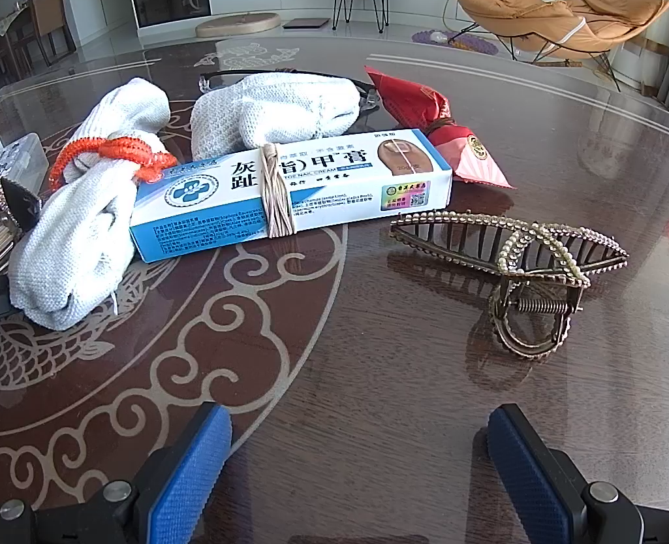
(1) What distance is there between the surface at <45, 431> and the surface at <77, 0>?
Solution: 157.0 inches
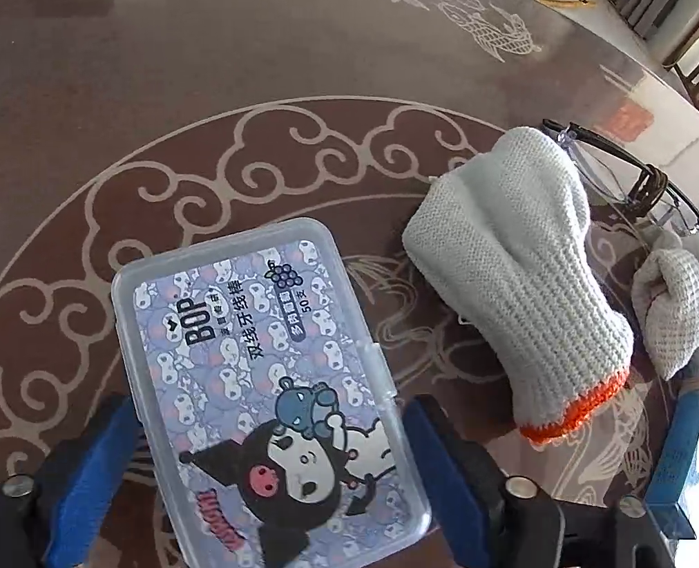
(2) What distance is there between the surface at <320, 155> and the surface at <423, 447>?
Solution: 4.4 inches
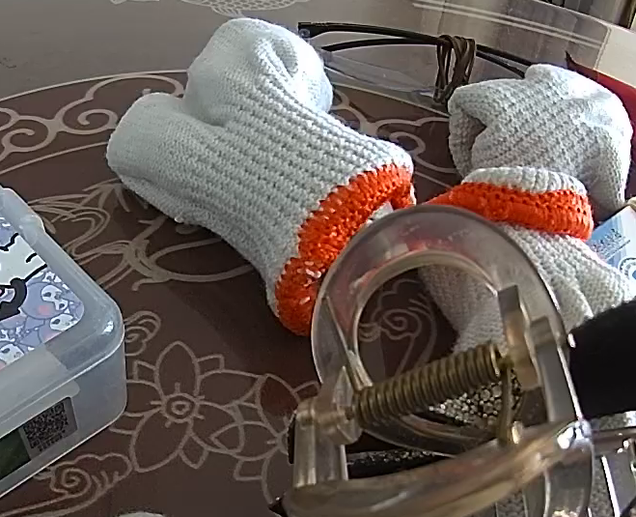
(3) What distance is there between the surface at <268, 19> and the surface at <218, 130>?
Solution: 7.6 inches
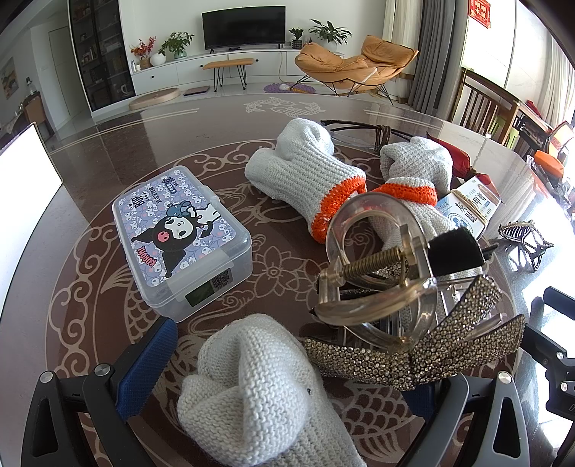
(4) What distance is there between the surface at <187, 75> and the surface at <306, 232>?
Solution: 100.0 inches
